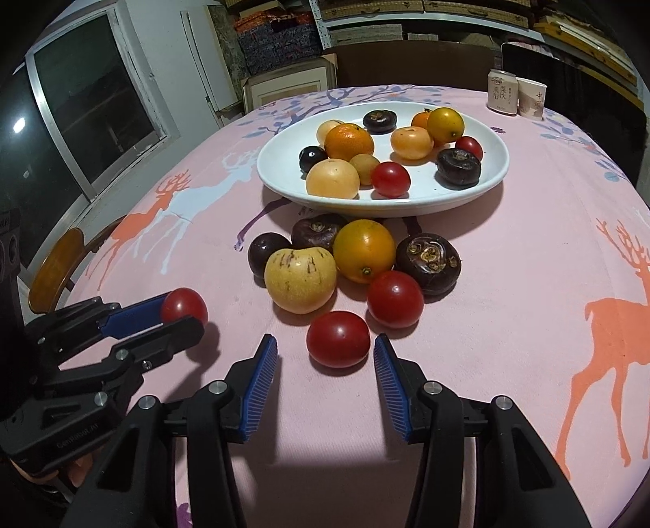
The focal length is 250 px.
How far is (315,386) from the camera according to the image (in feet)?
0.40

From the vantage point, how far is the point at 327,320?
119mm

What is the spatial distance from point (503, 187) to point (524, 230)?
0.199 ft

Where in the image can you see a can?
(501,90)

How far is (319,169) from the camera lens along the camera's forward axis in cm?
17.6

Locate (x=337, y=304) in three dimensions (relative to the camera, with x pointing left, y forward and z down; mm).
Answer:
(-6, 151, 16)

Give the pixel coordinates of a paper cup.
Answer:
(532, 97)

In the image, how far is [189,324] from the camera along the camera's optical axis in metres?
0.12

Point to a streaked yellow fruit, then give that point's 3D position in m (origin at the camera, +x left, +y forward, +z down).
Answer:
(300, 280), at (0.013, 0.127, 0.002)

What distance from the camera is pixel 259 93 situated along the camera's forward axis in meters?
1.21

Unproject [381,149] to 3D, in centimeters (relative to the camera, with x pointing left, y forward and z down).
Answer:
(-6.1, 24.8, -14.2)

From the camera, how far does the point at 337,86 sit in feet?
3.53

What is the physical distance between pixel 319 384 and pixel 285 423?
2.8 cm

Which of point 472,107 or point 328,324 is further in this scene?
point 472,107

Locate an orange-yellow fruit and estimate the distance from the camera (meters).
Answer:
[363,249], 0.131 meters

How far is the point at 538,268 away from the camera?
0.13 metres

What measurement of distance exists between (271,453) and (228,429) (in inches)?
2.43

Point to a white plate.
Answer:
(486, 178)

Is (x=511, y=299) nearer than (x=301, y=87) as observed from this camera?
Yes

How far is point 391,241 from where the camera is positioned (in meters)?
0.14

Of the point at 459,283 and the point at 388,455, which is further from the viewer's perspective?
the point at 459,283

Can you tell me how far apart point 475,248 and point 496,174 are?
0.07m
